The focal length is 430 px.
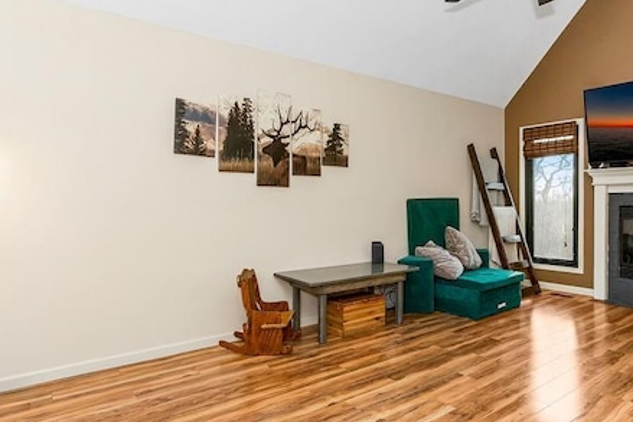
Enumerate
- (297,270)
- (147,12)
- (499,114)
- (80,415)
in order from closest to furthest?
(80,415) < (147,12) < (297,270) < (499,114)

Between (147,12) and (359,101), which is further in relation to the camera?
(359,101)

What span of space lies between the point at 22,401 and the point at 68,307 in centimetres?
61

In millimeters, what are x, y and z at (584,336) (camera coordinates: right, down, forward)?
(2428, 1134, 3696)

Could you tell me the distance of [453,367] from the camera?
312cm

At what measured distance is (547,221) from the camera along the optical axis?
5.73 metres

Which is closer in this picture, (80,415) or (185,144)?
(80,415)

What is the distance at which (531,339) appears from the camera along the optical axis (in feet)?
12.1

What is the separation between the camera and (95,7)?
326cm

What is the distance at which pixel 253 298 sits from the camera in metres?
3.63

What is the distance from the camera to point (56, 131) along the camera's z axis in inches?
125

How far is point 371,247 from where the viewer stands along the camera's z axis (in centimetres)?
474

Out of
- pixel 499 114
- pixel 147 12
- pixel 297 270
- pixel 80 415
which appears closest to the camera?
pixel 80 415

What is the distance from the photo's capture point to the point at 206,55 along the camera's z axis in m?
3.73

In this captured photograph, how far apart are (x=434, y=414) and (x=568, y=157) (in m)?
4.45

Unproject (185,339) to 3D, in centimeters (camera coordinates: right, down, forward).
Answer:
(-105, 105, 367)

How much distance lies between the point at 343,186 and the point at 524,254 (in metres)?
2.91

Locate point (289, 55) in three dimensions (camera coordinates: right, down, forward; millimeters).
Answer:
(-244, -1489, 4145)

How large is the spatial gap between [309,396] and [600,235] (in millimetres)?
4250

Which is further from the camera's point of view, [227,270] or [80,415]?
[227,270]

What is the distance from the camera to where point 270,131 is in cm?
404

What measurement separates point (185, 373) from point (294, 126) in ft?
7.63

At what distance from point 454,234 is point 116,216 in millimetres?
3553
